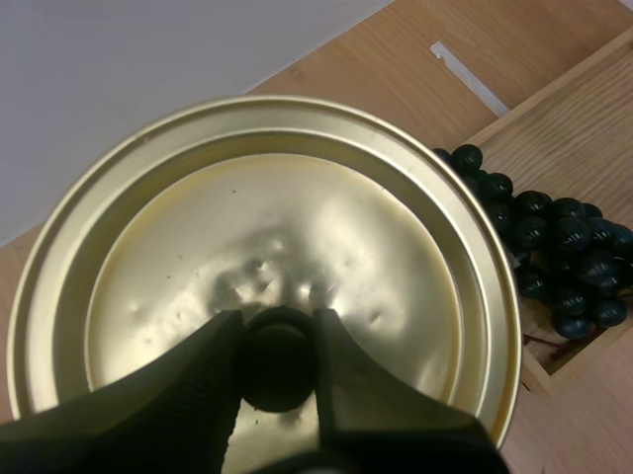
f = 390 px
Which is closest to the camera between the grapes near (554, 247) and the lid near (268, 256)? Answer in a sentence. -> Comparing how far the grapes near (554, 247) and the lid near (268, 256) are from the camera, the nearer is the lid.
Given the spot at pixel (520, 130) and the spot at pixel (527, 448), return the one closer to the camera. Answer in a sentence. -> The spot at pixel (520, 130) and the spot at pixel (527, 448) differ in depth, and the closer of them is the spot at pixel (527, 448).
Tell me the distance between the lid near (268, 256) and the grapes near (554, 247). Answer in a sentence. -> Measured in 3D, the distance from the lid near (268, 256) to the grapes near (554, 247) is 17.7cm.
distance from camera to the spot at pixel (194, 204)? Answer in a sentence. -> In camera coordinates, the spot at pixel (194, 204) has a depth of 15.0cm.
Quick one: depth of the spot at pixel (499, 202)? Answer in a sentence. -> The spot at pixel (499, 202) has a depth from the camera of 24.4cm.
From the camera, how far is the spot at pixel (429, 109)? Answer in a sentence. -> The photo places the spot at pixel (429, 109) at a depth of 31.4cm.
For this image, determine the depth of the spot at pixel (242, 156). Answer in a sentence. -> The spot at pixel (242, 156) sits 15.3cm from the camera.
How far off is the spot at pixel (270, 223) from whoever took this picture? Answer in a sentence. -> The photo places the spot at pixel (270, 223) at a depth of 15.0cm.
